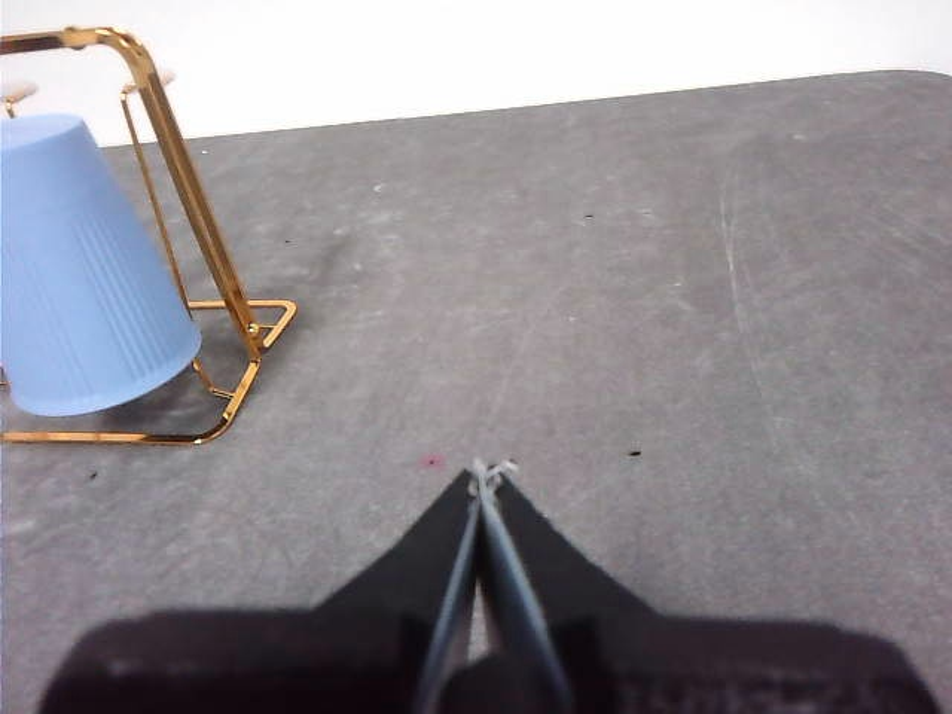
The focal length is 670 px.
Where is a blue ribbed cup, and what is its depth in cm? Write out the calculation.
Pixel: (97, 327)
Endpoints: (100, 153), (100, 408)
Size in pixels = 408 - 153 = 255 px
Physical size ≈ 10.5 cm
Depth = focal length · physical size / size in pixels = 670 · 10.5 / 255 = 27.6 cm
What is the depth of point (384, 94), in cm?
71.8
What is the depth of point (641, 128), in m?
0.622
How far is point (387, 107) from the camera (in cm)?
72.5
